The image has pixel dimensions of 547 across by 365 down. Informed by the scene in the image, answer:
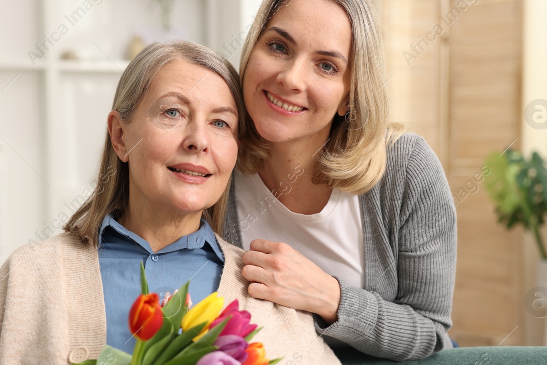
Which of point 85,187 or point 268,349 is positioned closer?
point 268,349

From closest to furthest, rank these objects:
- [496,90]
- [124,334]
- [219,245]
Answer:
[124,334]
[219,245]
[496,90]

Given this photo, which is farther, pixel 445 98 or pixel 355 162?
pixel 445 98

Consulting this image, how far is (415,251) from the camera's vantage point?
1.58 m

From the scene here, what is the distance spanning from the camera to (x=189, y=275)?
1.40m

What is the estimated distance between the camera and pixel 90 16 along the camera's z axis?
14.8ft

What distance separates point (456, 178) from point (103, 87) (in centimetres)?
249

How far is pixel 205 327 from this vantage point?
3.13 ft

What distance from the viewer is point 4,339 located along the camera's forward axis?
1.20m

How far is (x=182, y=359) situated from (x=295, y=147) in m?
0.81

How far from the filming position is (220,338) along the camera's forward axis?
0.91m

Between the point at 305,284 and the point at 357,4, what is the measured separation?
667 millimetres

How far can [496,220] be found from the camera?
420 centimetres

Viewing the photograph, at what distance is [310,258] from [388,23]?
2743 mm

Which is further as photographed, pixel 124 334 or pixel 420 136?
pixel 420 136

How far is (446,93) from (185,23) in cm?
190

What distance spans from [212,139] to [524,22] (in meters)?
3.25

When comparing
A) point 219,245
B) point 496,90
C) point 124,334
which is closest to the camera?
point 124,334

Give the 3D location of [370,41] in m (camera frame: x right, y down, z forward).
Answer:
(0.23, -0.34, 1.57)

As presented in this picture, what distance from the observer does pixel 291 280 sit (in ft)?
4.55

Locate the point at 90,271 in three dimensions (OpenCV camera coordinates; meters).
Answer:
(-0.38, 0.18, 1.32)

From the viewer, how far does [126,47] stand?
4.59 m

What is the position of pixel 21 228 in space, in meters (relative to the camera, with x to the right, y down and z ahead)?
(-1.70, 0.31, 4.34)
